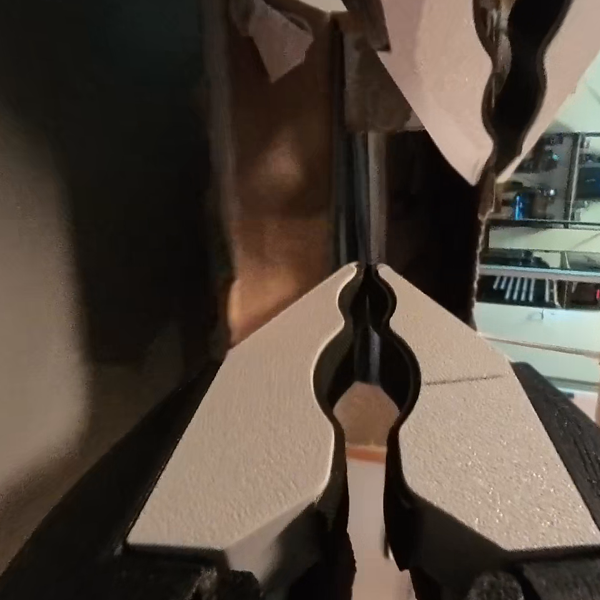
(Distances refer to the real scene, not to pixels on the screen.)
The distance of pixel column 558, row 42 from pixel column 286, row 457 is about 10.4 centimeters.
In the depth comparison of pixel column 558, row 42 and pixel column 286, row 457, the closer one is pixel column 286, row 457.
The estimated depth of pixel column 375, row 320 from the camera is 13.0 centimeters.
Of pixel column 366, row 195 and pixel column 115, row 17, the one nearer the lens is pixel column 115, row 17.
The segment joining pixel column 115, row 17 and pixel column 225, row 456 has a length of 9.1 centimeters.
In camera coordinates, pixel column 26, row 206 has a depth of 9.8 centimeters.
From the lens, pixel column 225, row 456 is about 7.9 centimeters away.
